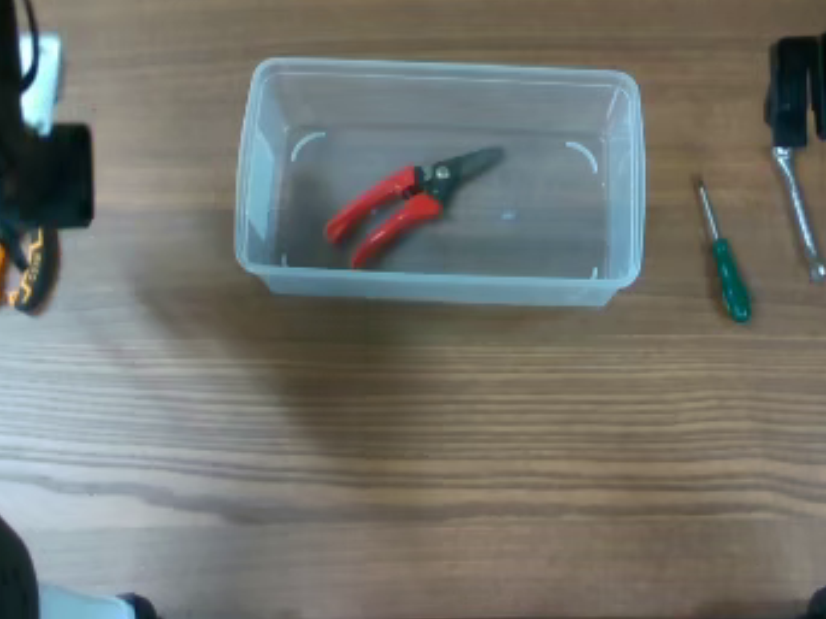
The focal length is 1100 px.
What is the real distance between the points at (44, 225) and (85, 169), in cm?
4.5
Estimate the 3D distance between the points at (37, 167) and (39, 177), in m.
0.014
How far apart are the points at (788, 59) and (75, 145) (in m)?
0.466
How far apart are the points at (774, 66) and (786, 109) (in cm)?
2.9
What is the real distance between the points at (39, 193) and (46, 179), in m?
0.010
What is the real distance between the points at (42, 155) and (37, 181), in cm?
1.7
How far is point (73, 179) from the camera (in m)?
0.725
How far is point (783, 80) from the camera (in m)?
0.695
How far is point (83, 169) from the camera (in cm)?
72.7
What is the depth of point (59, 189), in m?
0.723
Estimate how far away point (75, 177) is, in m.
0.726
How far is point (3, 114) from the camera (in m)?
0.571
